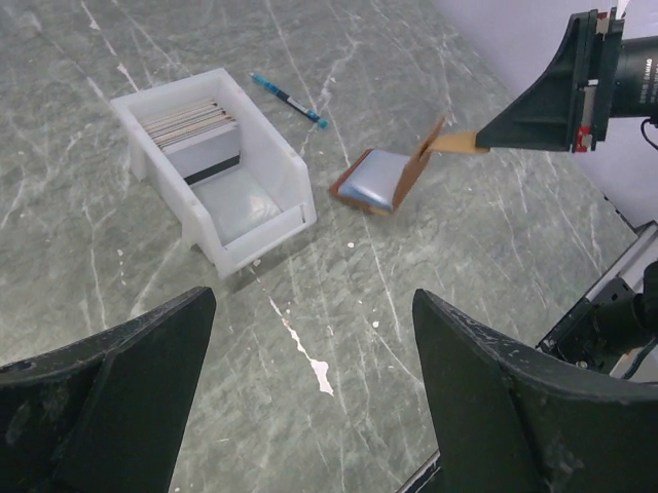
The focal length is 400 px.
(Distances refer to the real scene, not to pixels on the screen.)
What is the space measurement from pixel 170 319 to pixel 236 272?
30.0 centimetres

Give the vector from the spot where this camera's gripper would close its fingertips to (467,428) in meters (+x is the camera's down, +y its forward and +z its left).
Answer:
(0.022, -0.059, -0.030)

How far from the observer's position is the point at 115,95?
1.472 ft

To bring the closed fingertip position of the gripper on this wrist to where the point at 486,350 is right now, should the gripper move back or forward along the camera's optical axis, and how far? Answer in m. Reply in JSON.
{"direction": "back", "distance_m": 0.062}

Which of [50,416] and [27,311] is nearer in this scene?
[50,416]

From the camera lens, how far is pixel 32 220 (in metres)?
0.362

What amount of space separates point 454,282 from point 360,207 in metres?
0.148

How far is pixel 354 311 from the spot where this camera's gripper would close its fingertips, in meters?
0.286

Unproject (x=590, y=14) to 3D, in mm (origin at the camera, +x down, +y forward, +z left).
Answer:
(-168, 286, -189)

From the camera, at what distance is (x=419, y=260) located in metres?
0.489

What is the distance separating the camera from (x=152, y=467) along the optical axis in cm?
9.9

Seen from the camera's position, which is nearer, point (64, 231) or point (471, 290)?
point (64, 231)

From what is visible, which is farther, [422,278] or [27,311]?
[422,278]

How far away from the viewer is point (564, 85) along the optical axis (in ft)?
1.046

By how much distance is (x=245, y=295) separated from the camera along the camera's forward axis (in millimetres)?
398

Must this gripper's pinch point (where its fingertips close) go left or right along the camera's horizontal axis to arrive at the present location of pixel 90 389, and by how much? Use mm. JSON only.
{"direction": "left", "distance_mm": 45}

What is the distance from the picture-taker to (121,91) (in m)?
0.453

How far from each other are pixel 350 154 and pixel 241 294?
0.241 metres

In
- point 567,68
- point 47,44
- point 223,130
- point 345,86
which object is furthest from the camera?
point 345,86

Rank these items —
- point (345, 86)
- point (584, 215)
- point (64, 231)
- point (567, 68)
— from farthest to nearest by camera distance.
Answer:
point (584, 215) → point (345, 86) → point (64, 231) → point (567, 68)

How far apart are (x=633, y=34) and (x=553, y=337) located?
488mm

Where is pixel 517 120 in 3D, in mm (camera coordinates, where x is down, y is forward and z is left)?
(-112, 349, -165)

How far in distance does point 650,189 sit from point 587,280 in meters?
0.249

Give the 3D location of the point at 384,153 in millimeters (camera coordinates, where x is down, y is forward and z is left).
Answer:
(-117, 491, -68)

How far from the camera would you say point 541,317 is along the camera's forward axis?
20.25 inches

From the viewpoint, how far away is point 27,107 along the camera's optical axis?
16.02 inches

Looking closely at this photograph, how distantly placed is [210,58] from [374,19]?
320 mm
